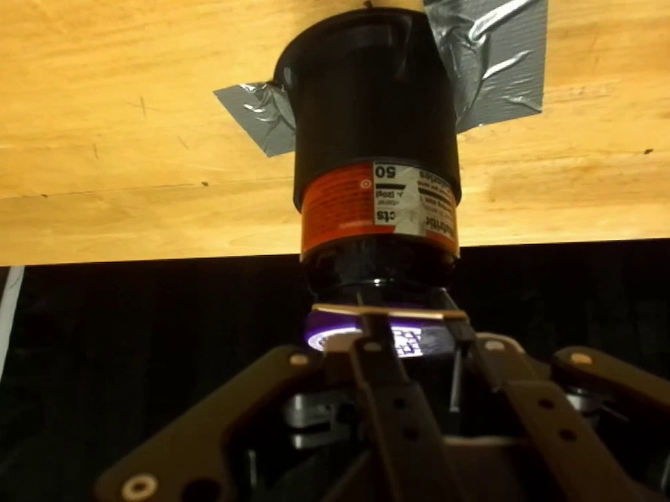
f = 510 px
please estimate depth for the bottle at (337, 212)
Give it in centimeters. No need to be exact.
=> ~21 cm
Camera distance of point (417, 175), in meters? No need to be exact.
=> ~0.22 m
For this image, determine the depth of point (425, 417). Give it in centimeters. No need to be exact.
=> ~9 cm
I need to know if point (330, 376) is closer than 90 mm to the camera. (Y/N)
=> N
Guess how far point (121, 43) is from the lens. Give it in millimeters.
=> ~241 mm
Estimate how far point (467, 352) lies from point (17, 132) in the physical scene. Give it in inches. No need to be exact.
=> ~12 in
